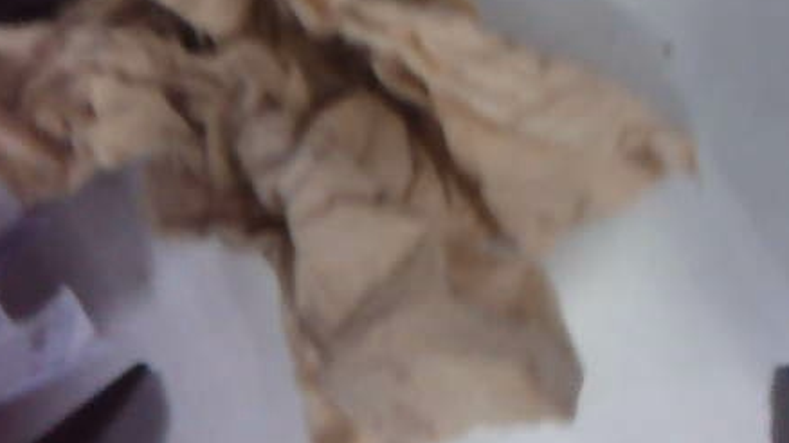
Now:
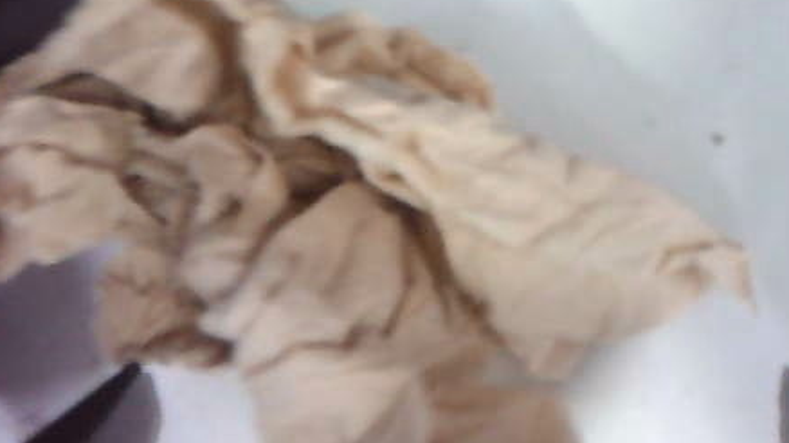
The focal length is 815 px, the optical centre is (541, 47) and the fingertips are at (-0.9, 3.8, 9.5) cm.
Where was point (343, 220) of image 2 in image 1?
[361, 114]
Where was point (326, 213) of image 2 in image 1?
[348, 108]
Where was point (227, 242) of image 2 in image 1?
[274, 121]
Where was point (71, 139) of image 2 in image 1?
[124, 63]
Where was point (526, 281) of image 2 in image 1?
[512, 160]
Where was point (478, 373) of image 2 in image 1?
[476, 244]
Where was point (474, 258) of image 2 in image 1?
[469, 138]
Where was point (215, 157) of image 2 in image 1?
[254, 61]
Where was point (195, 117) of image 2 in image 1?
[231, 37]
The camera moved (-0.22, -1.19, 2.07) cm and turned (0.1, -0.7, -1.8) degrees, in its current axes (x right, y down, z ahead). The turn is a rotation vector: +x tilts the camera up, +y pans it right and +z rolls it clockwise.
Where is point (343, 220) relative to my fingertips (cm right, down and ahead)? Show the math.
Same point in image 1: (361, 114)
Lens distortion: small
Corrected for the turn = (361, 114) rotated by (-0.1, 0.7, 1.8) degrees = (369, 110)
Parallax in y = 110 - 220 = -110 px
Pixels from centre = 110 - 47 = 63 px
Depth = (focal length × move down - pixels from centre × move ahead) / parallax = (815 × (-1.19) - 63 × 2.07) / (-110) = (-969.85 - 130.41) / (-110) = -1100.26 / (-110) = 10.0 cm
Right of the camera = (x - centre x) × depth / focal length = (343 - 541) × 10.0 / 815 = -2.4 cm
Down from the camera = (y - centre y) × depth / focal length = (220 - 47) × 10.0 / 815 = 2.1 cm
From the fingertips = (right, down, depth) - fingertips = (-2.4, 2.1, 10.0) - (-0.9, 3.8, 9.5) = (-1.5, -1.7, 0.5) cm
Between the fingers? maybe
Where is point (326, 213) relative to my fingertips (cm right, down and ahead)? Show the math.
Same point in image 1: (348, 108)
Lens distortion: small
Corrected for the turn = (348, 108) rotated by (-0.1, 0.7, 1.8) degrees = (357, 103)
Parallax in y = 103 - 213 = -110 px
Pixels from centre = 103 - 47 = 56 px
Depth = (focal length × move down - pixels from centre × move ahead) / parallax = (815 × (-1.19) - 56 × 2.07) / (-110) = (-969.85 - 115.92) / (-110) = -1085.77 / (-110) = 9.9 cm
Right of the camera = (x - centre x) × depth / focal length = (326 - 541) × 9.9 / 815 = -2.6 cm
Down from the camera = (y - centre y) × depth / focal length = (213 - 47) × 9.9 / 815 = 2.0 cm
From the fingertips = (right, down, depth) - fingertips = (-2.6, 2.0, 9.9) - (-0.9, 3.8, 9.5) = (-1.7, -1.8, 0.4) cm
Between the fingers? maybe
